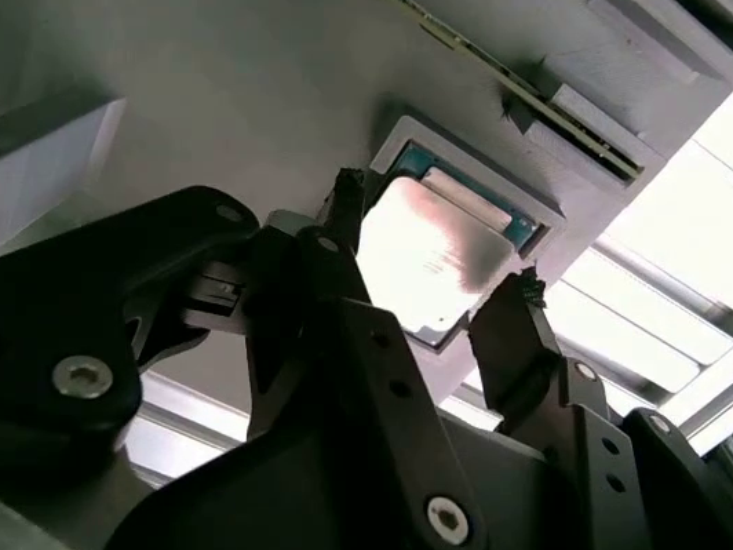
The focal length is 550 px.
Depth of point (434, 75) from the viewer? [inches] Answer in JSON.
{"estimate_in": 6}
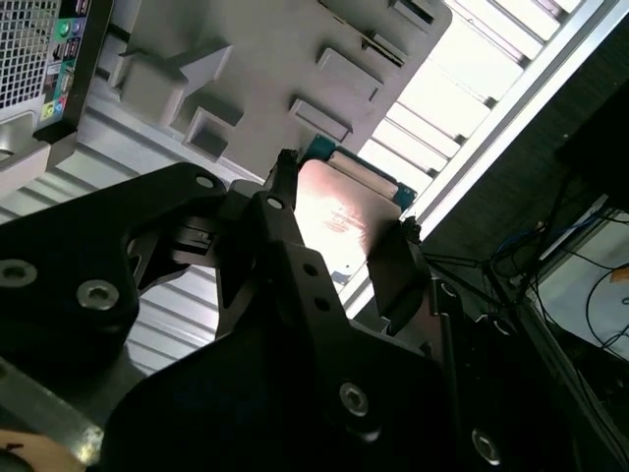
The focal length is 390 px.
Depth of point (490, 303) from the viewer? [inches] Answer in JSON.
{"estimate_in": 46}
